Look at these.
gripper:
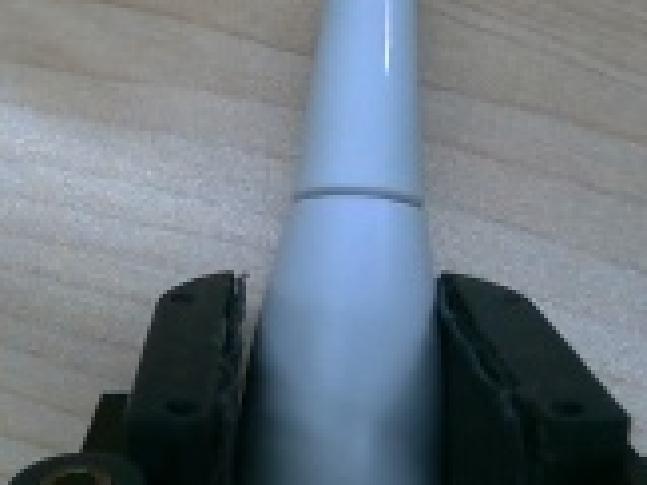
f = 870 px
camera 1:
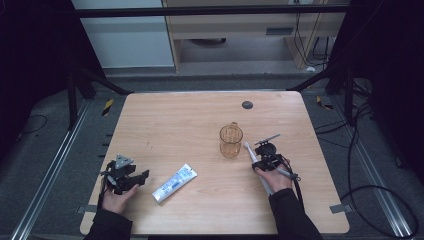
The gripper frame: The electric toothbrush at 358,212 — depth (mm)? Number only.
89
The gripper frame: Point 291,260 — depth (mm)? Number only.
89
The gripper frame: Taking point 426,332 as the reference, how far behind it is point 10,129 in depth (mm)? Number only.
30
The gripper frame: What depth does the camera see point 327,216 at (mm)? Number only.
89
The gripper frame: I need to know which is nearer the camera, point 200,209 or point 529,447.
point 529,447
